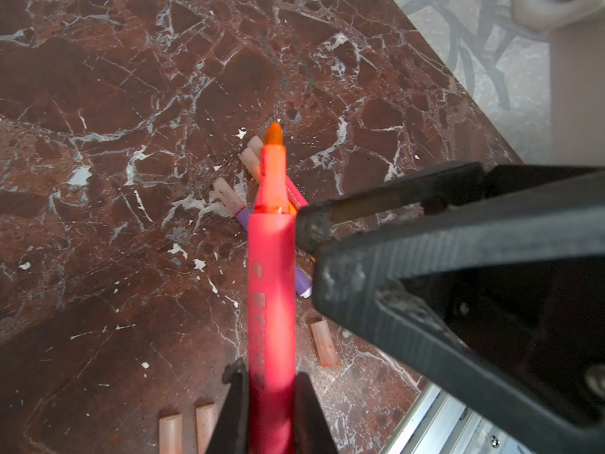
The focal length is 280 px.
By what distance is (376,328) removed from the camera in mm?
69

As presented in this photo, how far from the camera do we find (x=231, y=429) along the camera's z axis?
0.07m

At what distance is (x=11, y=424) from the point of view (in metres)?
0.17

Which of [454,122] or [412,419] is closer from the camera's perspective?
[412,419]

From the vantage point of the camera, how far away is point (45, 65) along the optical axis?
0.797 feet

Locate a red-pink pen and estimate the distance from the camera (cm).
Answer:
(270, 283), 8.3 cm

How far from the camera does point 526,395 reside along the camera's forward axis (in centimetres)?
6.8

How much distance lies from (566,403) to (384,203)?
0.238 ft

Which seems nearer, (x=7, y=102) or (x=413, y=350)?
(x=413, y=350)

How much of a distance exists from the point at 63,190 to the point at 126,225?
0.186 feet

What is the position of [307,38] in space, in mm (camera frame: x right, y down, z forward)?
(5, -246, 399)

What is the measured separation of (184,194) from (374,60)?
1.146 ft

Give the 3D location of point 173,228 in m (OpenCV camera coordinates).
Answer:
(-0.118, 0.001, 0.245)

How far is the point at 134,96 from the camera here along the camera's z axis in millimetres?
269

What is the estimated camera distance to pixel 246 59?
34.3 centimetres

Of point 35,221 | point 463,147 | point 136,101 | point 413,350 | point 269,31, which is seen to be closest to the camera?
point 413,350

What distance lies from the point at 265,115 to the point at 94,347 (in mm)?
267

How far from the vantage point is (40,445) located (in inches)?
6.61
